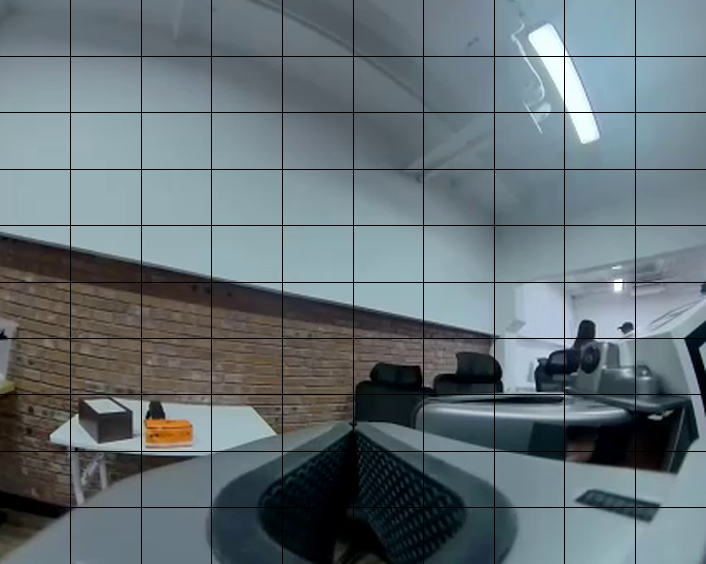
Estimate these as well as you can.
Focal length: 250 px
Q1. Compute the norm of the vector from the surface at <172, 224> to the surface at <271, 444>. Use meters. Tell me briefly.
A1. Estimated: 1.38 m.

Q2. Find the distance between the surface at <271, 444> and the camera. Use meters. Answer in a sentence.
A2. That's 0.09 m.

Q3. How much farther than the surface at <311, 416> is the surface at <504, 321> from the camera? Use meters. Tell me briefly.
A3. 1.39 m farther.

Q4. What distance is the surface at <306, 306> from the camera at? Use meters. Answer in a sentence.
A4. Its depth is about 1.60 m.

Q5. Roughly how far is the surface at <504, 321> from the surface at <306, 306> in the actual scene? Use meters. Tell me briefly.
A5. Close to 2.56 m.

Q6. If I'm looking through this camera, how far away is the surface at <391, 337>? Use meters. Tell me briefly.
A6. Around 1.97 m.

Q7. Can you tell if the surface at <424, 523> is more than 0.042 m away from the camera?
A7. Yes.

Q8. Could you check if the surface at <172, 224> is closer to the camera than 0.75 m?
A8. No.

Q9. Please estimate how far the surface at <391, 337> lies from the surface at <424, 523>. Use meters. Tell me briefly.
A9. Straight line: 1.97 m.

